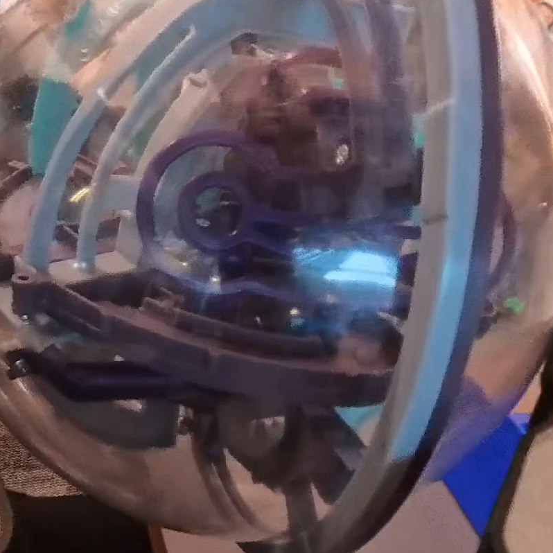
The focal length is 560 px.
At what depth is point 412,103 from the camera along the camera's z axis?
0.090m

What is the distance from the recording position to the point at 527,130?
0.102 meters

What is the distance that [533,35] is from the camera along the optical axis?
4.35 inches

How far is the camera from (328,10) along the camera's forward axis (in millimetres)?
99

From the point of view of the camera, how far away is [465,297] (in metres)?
0.079

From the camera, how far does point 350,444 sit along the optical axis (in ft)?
0.306

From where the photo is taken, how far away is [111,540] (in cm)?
48.4

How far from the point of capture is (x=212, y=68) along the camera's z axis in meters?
0.100
